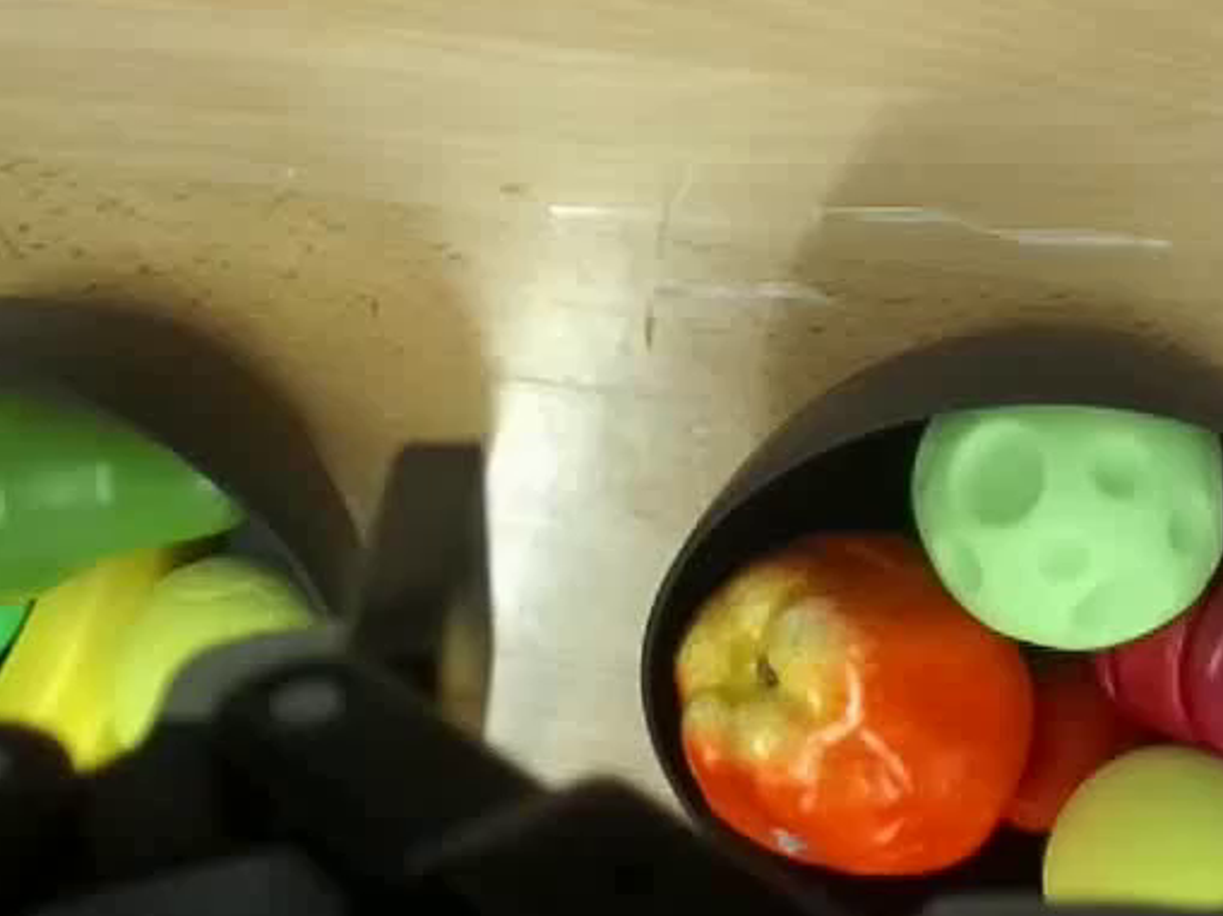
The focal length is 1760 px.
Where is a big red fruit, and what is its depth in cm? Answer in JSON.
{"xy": [856, 703], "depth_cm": 36.3}
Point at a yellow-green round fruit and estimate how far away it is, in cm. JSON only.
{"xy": [1190, 828], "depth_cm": 37.2}
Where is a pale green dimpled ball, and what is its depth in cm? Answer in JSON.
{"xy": [1070, 525], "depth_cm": 35.5}
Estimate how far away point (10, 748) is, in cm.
10.5
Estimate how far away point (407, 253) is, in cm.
41.1
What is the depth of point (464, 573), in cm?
13.2
